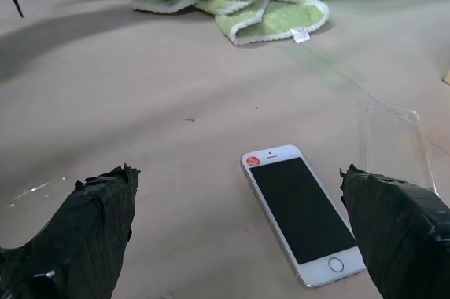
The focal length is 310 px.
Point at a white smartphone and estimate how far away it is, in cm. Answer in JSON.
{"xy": [315, 238], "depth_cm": 21.0}
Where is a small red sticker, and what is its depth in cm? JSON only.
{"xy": [252, 160], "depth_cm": 25.4}
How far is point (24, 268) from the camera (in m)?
0.056
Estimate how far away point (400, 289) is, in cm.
6.9
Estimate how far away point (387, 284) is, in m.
0.074
